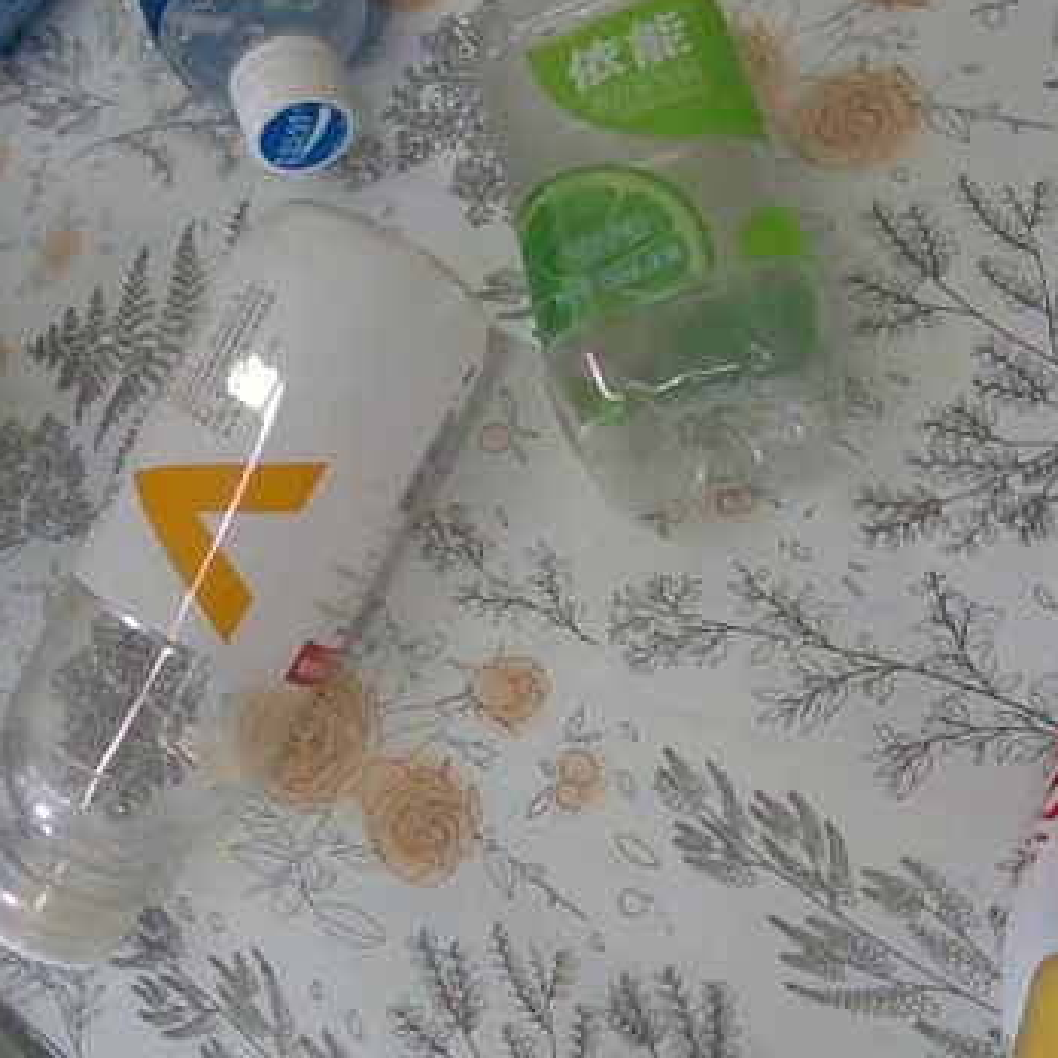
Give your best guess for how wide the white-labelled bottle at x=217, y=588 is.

Roughly 6.2 cm.

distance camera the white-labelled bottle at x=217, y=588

Roughly 25.8 cm.

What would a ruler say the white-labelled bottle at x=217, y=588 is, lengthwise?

Roughly 18.6 cm.

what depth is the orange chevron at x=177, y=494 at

Roughly 25.9 cm.

